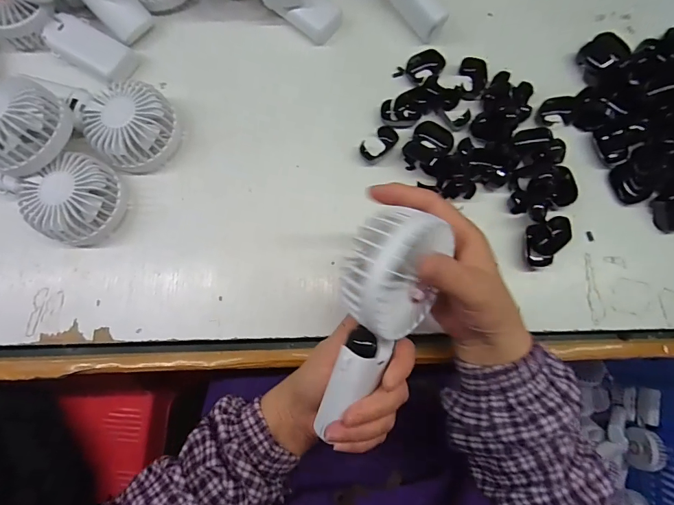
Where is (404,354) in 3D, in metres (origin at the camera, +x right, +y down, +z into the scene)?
(0.052, 0.078, 0.293)

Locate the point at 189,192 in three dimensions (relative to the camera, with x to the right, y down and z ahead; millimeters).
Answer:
(-157, -64, 409)

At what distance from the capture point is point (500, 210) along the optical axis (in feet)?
1.301

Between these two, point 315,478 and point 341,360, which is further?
point 315,478

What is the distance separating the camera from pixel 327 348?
0.306 meters

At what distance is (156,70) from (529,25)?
0.430 meters

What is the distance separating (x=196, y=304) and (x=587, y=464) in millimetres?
365

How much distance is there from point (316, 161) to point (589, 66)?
1.032ft

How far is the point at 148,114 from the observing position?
378mm

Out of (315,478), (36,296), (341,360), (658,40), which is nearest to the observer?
(341,360)

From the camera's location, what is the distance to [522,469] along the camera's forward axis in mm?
305

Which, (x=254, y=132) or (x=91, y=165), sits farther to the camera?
(x=254, y=132)

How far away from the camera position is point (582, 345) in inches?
15.31

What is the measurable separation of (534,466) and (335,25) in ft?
1.535

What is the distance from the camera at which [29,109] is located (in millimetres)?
339

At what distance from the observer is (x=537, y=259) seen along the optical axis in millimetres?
386

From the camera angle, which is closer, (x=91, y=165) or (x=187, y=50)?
(x=91, y=165)

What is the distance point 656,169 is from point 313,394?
0.396m

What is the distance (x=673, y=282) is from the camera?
385 mm

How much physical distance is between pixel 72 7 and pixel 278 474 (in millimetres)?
559

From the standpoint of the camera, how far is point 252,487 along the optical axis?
0.289m

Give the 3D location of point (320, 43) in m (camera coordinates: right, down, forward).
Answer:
(-0.019, -0.235, 0.432)

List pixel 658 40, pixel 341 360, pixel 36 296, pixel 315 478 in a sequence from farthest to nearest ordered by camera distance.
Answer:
pixel 658 40
pixel 36 296
pixel 315 478
pixel 341 360
